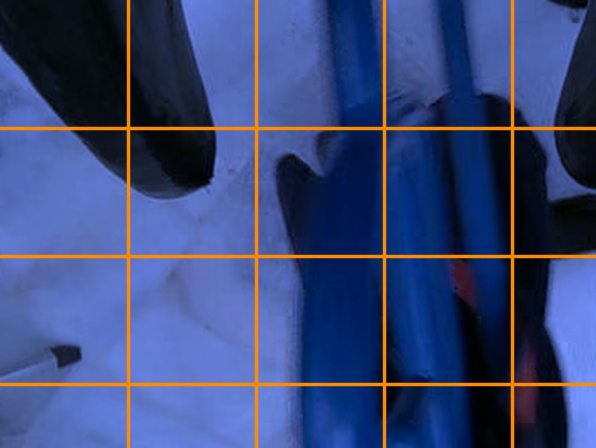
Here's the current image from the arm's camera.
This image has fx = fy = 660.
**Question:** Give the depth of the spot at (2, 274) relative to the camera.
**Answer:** 36.6 inches

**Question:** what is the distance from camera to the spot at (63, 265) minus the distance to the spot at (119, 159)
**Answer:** 32.4 inches

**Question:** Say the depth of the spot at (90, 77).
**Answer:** 2.7 inches

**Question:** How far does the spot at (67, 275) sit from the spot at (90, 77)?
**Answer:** 35.2 inches

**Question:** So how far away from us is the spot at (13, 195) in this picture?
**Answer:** 35.3 inches

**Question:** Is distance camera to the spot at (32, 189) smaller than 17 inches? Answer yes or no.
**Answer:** No

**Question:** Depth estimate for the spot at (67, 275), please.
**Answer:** 35.9 inches

